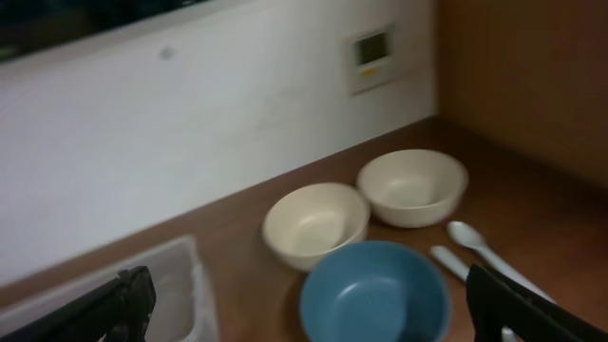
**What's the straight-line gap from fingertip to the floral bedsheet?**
not in frame

